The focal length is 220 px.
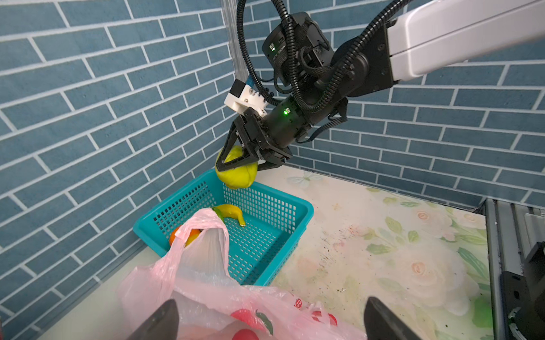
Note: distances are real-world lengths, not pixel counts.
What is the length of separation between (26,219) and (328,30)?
0.760 meters

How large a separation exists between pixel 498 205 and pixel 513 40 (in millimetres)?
524

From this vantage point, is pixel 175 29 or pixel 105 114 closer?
pixel 105 114

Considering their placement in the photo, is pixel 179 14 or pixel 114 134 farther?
pixel 179 14

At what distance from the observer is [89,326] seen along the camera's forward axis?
423mm

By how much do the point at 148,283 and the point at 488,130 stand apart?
689 mm

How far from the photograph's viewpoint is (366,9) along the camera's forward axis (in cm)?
50.6

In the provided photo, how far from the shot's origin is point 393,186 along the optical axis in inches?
26.72

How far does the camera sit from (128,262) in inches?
22.09

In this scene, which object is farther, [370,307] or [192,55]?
[192,55]

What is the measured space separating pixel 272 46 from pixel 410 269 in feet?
1.526

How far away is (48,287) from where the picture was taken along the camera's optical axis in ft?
1.462

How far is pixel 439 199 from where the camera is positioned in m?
0.619

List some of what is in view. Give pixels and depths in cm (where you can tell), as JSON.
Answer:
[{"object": "pink plastic bag", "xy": [223, 293], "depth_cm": 27.5}, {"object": "yellow-green fruit", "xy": [236, 174]}]

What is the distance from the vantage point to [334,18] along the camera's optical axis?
0.548 meters

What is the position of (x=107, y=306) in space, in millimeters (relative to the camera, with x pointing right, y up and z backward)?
(-365, -281, -453)

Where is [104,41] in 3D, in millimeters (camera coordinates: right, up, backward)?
(-350, 248, -459)

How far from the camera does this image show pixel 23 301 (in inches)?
16.38
